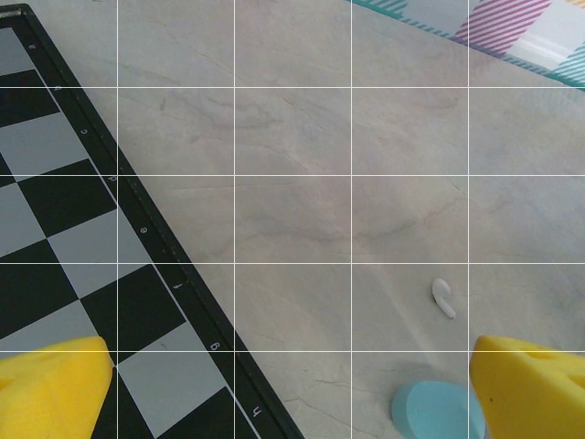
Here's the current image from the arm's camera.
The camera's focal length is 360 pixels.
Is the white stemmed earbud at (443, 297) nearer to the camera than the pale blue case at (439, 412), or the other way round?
Between the pale blue case at (439, 412) and the white stemmed earbud at (443, 297), the one that comes first in depth is the pale blue case.
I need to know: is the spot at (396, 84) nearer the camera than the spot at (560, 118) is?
Yes
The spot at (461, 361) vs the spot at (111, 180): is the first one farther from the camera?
Yes
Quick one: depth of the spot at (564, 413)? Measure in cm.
Along the camera's viewing axis, the spot at (564, 413) is 6.4 centimeters out.
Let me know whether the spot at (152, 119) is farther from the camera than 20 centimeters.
Yes
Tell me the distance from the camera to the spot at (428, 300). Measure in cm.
The distance between the lens and the spot at (428, 300) is 29.5 centimeters.
